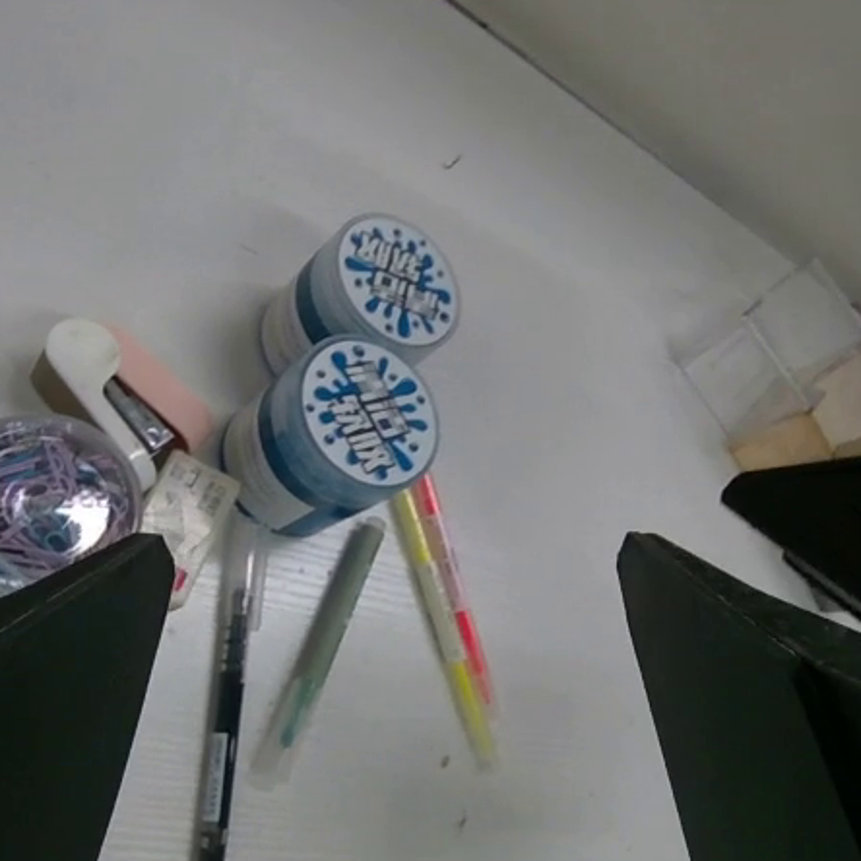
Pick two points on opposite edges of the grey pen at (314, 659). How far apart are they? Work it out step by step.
Physical span ≈ 11.7 cm
Opposite edges: (263, 779), (374, 519)
Span in the image = √((374 − 263)² + (779 − 519)²) = 283 px
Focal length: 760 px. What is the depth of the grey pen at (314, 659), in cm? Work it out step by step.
Depth = focal length × physical span ÷ span in the image = 760 × 11.7 ÷ 283 = 31.4 cm
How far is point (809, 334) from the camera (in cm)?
52.5
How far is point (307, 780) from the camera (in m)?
0.296
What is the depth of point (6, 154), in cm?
30.3
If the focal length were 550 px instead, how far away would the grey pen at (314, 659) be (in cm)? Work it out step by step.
Depth = focal length × physical span ÷ span in the image = 550 × 11.7 ÷ 283 = 22.7 cm
